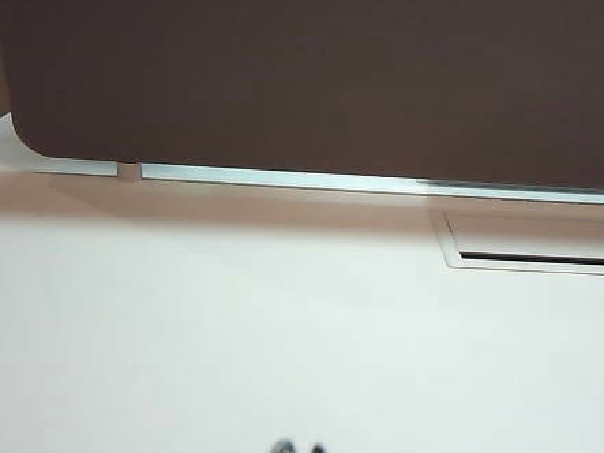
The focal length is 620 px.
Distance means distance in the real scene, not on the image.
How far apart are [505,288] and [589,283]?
0.077m

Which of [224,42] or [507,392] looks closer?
[507,392]

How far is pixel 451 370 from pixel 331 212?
0.248 m

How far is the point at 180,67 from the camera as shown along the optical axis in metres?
0.580

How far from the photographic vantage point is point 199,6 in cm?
55.0

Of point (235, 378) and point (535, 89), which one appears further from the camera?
point (535, 89)

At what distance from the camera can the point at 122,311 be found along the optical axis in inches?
17.35

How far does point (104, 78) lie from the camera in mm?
590

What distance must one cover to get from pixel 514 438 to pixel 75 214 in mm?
419

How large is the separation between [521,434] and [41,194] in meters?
0.483

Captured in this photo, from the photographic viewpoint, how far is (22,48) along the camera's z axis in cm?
58.1

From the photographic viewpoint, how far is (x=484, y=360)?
397 mm

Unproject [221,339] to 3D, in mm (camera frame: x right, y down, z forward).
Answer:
(-52, 74, 413)

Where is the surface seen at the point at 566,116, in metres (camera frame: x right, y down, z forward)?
(0.258, -0.108, 0.585)

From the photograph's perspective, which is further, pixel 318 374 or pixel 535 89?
pixel 535 89

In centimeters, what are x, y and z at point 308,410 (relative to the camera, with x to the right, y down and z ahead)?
(0.4, 10.4, 35.4)

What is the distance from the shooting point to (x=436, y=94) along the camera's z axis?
1.903ft

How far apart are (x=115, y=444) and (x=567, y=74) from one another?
1.602 feet

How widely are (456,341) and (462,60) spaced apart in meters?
0.278

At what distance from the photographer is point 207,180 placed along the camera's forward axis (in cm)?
65.8

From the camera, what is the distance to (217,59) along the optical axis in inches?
22.61
